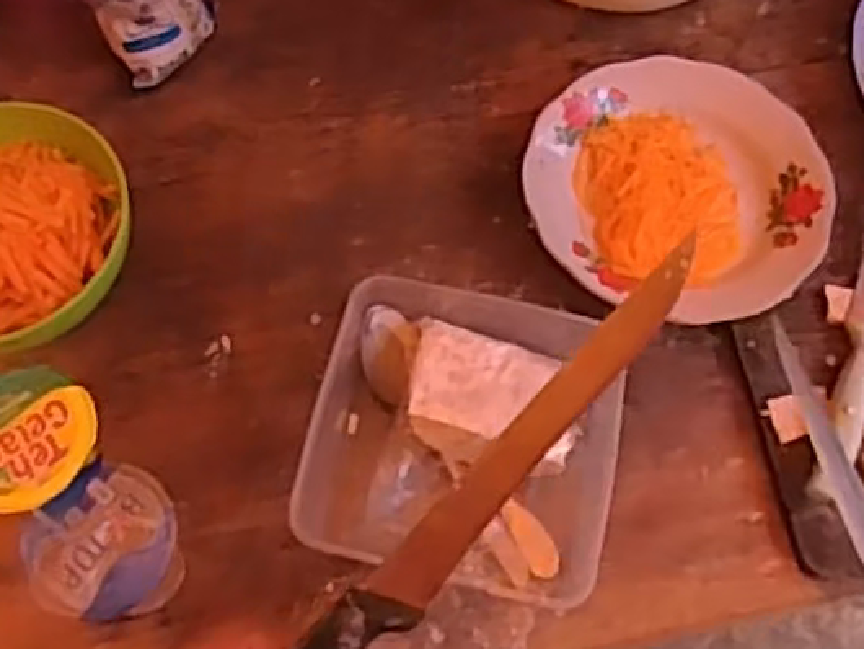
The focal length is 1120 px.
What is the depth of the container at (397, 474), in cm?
61.1
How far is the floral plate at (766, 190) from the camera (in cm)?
69.2
